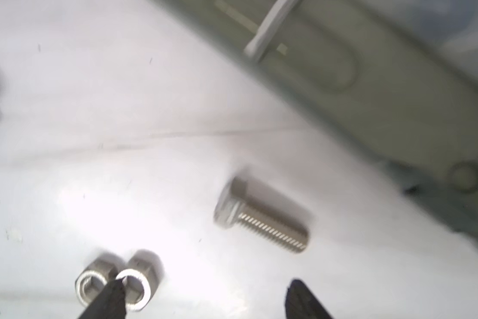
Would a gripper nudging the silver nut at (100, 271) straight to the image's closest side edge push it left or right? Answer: left
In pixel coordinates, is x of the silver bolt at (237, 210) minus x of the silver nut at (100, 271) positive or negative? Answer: positive
